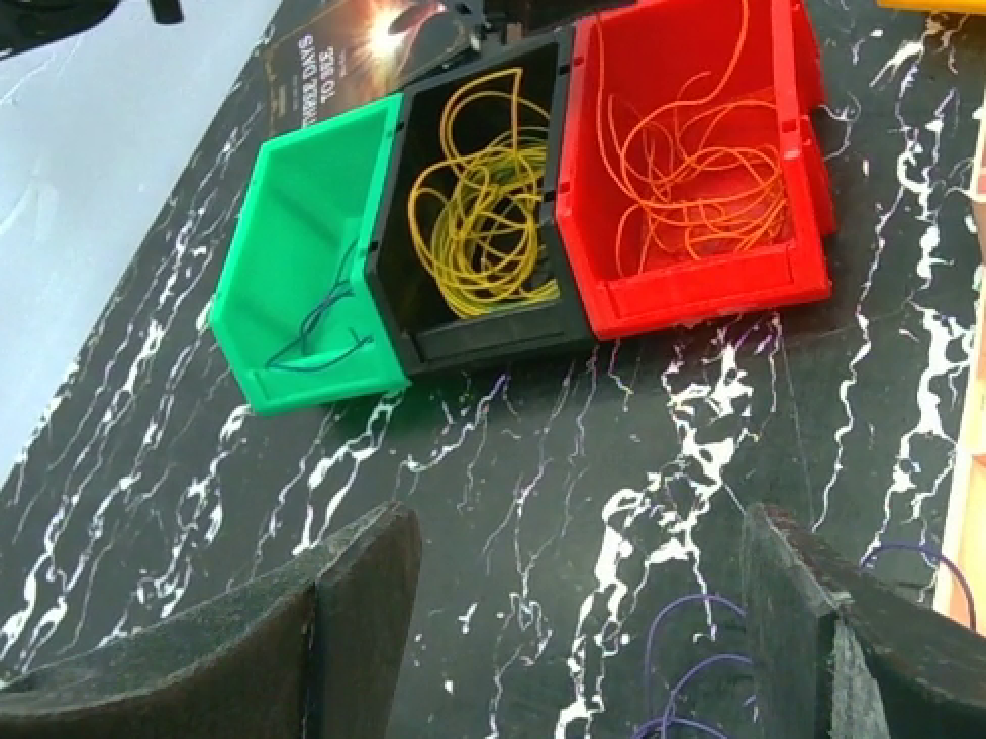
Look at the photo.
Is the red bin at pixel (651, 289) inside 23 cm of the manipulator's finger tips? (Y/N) N
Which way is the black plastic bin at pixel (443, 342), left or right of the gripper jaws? Left
